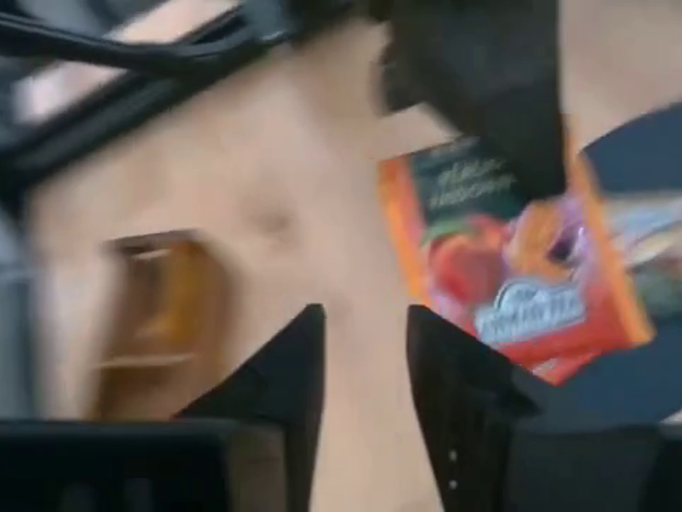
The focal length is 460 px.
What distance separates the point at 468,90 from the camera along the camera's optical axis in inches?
5.69

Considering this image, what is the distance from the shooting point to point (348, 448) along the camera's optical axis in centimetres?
27.6

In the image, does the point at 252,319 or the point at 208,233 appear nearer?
the point at 252,319

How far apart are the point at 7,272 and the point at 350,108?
344 millimetres

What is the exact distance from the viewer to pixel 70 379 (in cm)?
35.2

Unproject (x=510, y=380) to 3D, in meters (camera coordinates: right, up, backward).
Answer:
(0.027, -0.019, -0.073)

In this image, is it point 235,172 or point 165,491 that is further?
point 235,172

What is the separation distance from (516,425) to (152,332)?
0.995 feet

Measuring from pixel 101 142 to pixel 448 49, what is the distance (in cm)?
42.0

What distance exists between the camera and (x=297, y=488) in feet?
0.248

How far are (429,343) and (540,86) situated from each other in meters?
0.098

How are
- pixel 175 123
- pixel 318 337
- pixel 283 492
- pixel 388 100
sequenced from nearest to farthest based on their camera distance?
pixel 283 492 → pixel 318 337 → pixel 388 100 → pixel 175 123

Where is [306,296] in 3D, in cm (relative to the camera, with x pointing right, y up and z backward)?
(-2.5, -2.9, -32.9)

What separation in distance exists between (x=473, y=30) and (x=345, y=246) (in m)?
0.209

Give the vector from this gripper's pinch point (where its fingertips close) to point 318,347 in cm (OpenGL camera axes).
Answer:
(-1.1, 0.1, 1.9)

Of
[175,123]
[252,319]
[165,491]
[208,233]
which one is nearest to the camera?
[165,491]

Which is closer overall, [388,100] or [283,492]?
[283,492]

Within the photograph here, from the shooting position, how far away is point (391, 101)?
23.4 centimetres

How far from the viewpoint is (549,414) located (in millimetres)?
63

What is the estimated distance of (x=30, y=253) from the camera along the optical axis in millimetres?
426

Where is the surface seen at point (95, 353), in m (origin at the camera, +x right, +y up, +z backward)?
(-0.159, -0.063, -0.294)

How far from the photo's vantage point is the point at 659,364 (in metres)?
0.253

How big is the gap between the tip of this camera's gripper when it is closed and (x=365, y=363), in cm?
19.4

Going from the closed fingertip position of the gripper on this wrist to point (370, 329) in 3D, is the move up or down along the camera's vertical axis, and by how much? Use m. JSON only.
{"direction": "down", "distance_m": 0.030}

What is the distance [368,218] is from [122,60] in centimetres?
27.3

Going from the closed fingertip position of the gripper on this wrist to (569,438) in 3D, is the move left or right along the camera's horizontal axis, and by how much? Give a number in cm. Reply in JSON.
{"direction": "right", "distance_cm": 2.0}

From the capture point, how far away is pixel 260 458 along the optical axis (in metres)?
0.045
